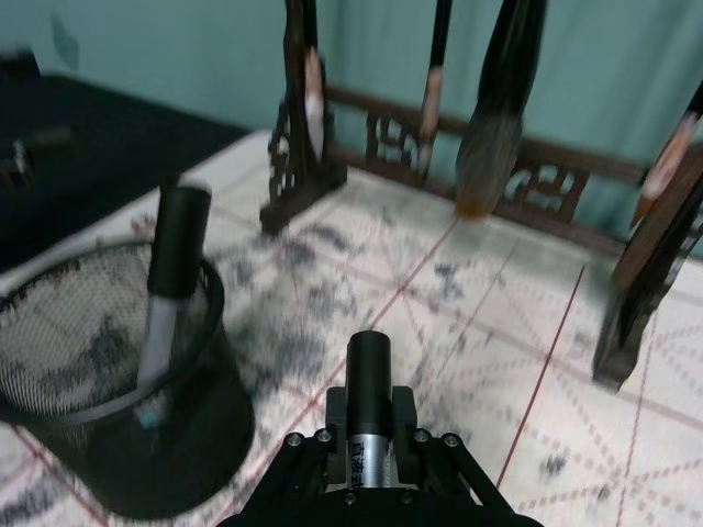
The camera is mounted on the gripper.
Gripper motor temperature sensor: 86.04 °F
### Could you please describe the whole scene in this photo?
A gripper is holding a black-capped, marker-like object above a white cloth or sheet with reddish lines and dark smudges. To the left is a dark mesh container, and at the back several brushes hang from a carved dark wooden stand. A teal curtain-like backdrop fills the background.

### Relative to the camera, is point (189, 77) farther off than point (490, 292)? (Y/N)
Y

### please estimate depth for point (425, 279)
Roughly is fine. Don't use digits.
thirty centimetres

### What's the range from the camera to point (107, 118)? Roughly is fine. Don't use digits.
fifty-two centimetres

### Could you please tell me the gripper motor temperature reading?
The gripper motor temperature reading is 86.04 °F.

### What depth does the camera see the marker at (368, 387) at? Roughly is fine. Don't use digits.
sixteen centimetres

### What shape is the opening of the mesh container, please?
Round.

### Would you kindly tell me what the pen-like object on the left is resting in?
It is resting in the dark mesh container.

